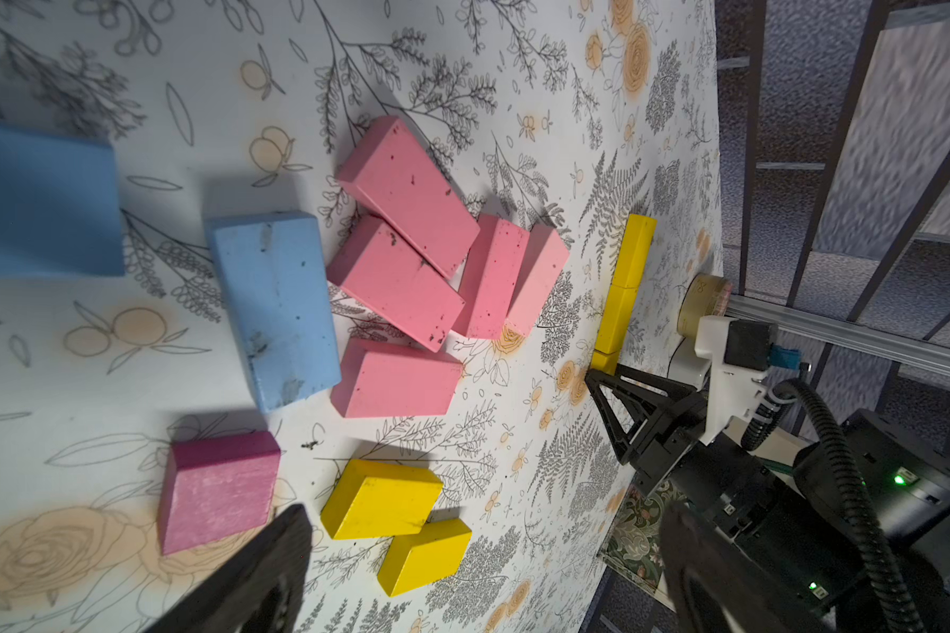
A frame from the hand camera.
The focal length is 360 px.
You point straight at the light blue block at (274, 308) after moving 2.6 in to the left and 1.5 in up.
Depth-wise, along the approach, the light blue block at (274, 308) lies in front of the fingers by 1.6 in.
